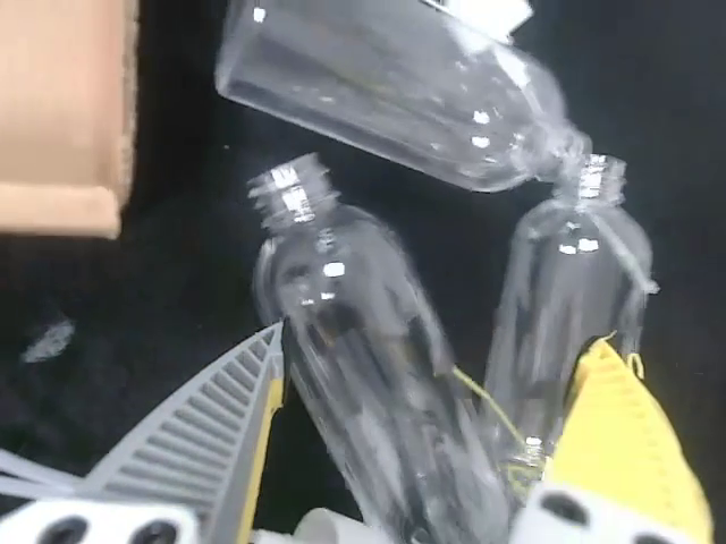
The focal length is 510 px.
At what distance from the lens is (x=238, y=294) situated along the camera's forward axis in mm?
156

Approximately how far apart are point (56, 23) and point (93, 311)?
75mm

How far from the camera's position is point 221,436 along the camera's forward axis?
9.5cm

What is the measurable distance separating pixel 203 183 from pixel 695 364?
24.3cm

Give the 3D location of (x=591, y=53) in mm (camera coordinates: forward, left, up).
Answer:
(226, -105, 92)

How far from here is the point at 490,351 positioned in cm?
19.5

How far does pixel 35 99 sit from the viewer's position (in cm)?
13.1

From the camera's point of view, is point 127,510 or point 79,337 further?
point 79,337

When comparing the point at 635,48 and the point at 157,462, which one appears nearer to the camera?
the point at 157,462

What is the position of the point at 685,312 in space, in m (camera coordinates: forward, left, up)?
(0.248, -0.161, -0.023)

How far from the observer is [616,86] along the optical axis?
0.232 metres

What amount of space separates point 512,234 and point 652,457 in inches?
4.19

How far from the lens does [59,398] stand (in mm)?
136

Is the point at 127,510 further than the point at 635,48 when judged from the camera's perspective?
No

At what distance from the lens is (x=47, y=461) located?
0.441 ft

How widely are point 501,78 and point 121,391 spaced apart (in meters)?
0.144

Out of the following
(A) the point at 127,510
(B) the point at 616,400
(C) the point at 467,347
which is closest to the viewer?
(A) the point at 127,510

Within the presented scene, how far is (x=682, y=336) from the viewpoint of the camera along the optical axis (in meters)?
0.246

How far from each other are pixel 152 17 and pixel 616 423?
0.159 meters

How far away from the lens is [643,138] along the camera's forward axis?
9.40 inches

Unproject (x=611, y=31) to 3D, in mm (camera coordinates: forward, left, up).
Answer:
(232, -117, 105)

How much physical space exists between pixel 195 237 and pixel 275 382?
5.8 cm

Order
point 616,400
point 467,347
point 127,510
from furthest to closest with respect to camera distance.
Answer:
1. point 467,347
2. point 616,400
3. point 127,510
